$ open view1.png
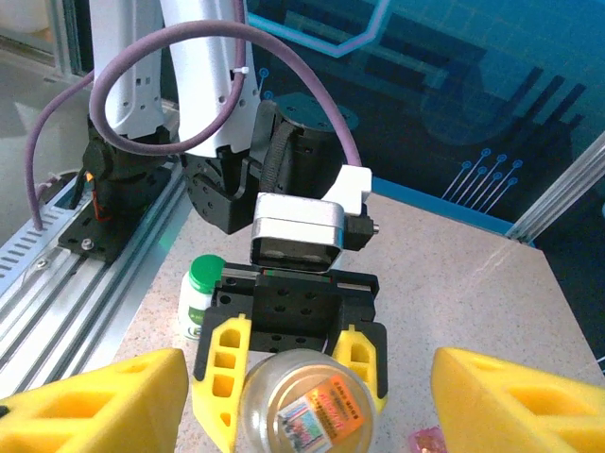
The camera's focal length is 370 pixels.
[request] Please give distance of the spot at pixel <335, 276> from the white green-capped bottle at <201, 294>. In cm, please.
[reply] 18.4 cm
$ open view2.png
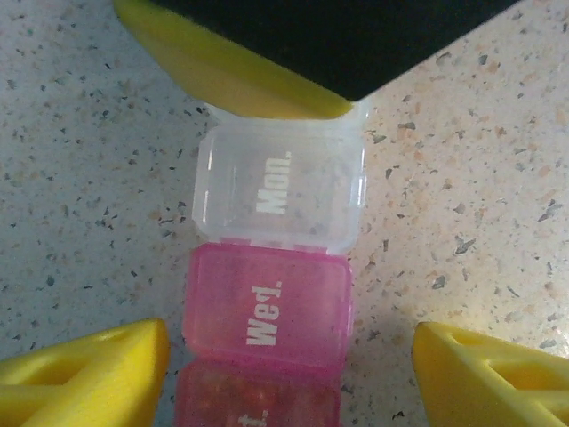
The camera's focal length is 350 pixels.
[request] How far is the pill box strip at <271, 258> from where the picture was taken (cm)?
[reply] 8.2 cm
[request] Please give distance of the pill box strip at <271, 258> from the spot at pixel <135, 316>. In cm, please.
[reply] 5.8 cm
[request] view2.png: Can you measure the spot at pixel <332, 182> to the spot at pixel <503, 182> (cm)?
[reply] 5.1 cm
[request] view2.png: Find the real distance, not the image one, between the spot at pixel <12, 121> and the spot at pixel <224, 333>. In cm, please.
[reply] 11.0 cm
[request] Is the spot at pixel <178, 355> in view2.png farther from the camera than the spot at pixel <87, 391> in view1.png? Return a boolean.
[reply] true
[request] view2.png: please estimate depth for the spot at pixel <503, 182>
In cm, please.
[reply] 9.4 cm
